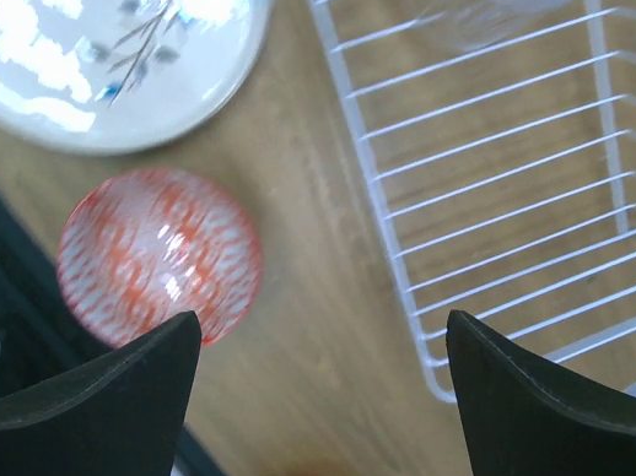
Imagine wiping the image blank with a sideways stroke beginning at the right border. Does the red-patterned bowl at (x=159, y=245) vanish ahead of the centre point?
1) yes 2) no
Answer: 2
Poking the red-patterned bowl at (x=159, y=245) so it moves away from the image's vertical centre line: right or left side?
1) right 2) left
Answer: 1
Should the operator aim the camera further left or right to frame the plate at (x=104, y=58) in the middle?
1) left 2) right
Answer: 1
